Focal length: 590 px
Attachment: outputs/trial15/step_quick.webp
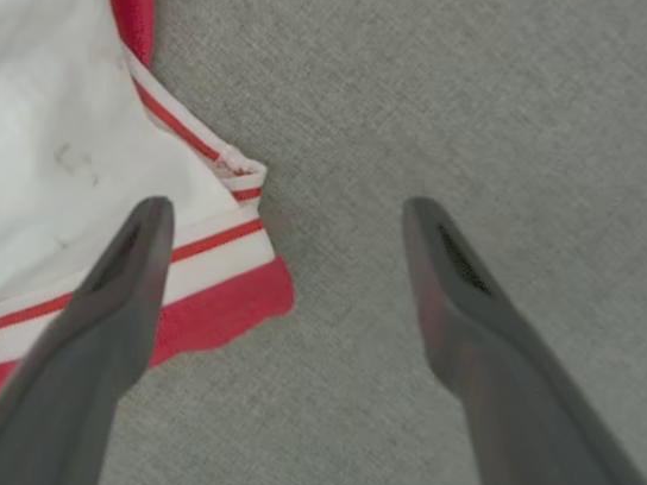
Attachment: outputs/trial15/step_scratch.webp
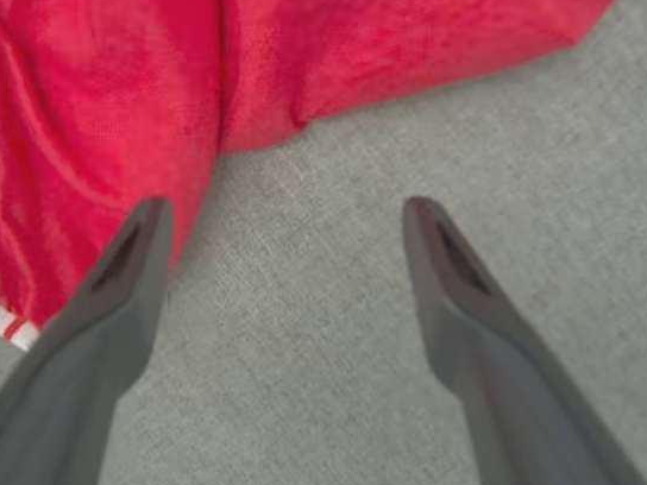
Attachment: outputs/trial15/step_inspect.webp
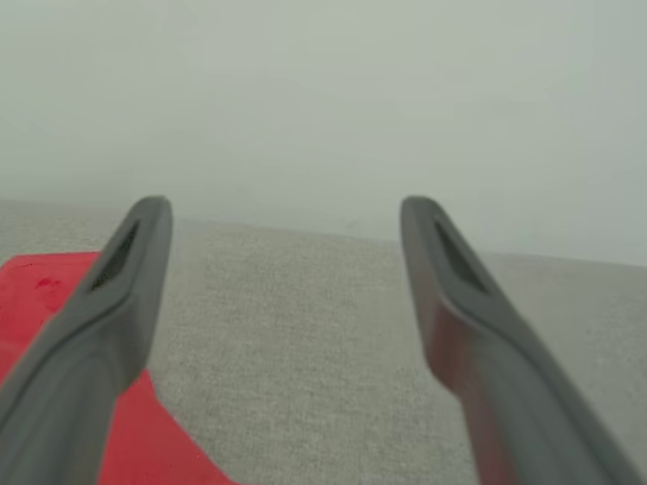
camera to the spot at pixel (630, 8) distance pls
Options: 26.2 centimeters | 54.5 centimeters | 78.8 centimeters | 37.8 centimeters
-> 54.5 centimeters
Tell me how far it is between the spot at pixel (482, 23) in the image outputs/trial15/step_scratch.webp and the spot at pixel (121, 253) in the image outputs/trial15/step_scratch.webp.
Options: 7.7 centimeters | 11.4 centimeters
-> 11.4 centimeters
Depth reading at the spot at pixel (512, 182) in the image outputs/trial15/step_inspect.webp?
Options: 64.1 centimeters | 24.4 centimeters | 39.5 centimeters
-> 64.1 centimeters
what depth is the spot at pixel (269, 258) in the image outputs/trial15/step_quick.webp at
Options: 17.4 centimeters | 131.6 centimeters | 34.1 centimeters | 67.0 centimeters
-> 17.4 centimeters
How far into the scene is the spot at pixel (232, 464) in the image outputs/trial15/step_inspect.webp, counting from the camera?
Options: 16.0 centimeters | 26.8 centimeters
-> 26.8 centimeters
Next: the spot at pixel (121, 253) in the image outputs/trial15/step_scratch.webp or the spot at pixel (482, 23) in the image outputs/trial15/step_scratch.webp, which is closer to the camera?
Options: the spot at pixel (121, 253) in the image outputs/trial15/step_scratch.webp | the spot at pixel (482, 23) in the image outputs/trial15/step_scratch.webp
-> the spot at pixel (121, 253) in the image outputs/trial15/step_scratch.webp
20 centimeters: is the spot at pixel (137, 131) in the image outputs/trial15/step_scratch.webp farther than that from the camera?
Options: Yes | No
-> No
